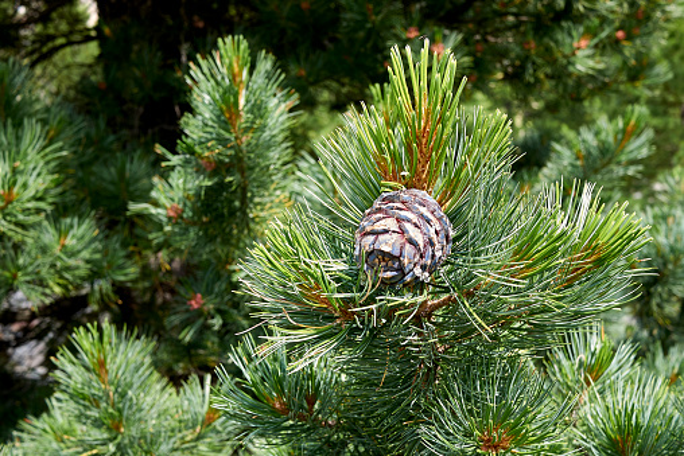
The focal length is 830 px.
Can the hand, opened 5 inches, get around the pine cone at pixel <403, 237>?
yes

